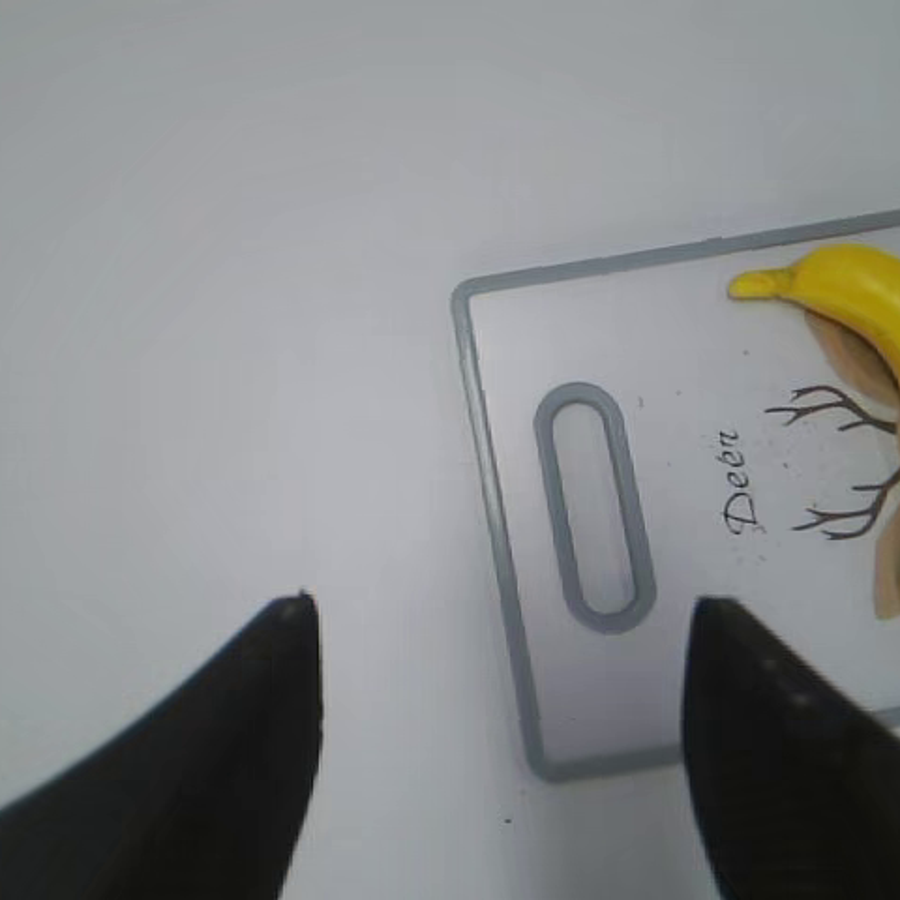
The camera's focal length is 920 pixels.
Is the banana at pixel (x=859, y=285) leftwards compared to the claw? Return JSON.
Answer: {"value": false}
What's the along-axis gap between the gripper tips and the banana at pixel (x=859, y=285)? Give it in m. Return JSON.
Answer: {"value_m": 0.294}
